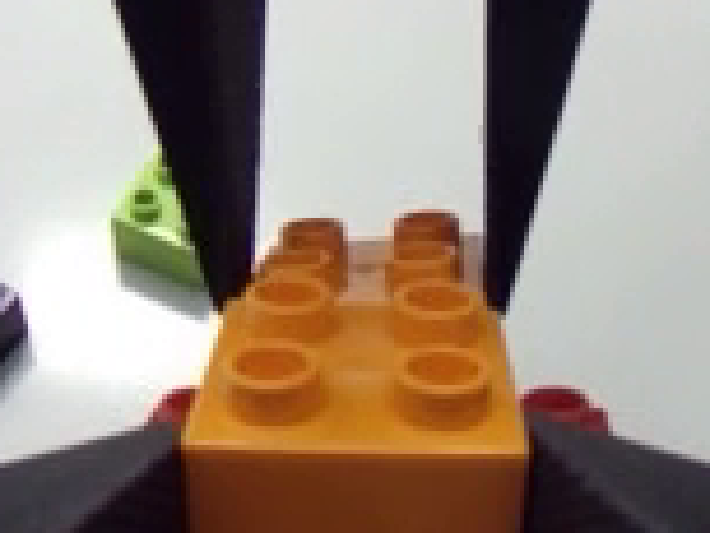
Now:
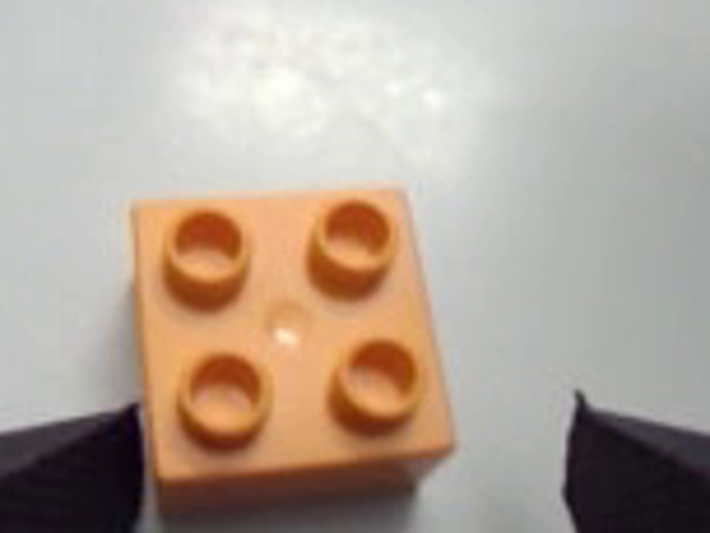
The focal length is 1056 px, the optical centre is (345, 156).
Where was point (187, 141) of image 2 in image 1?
out of view
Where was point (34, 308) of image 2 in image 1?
out of view
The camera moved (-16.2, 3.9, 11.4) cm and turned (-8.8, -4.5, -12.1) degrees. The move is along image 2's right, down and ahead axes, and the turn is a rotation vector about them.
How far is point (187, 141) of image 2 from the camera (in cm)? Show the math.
Same point in image 1: out of view, so can't triangulate
Estimated depth ≈ 14.1 cm
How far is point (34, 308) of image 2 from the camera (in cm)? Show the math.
Same point in image 1: out of view, so can't triangulate
Estimated depth ≈ 12.6 cm
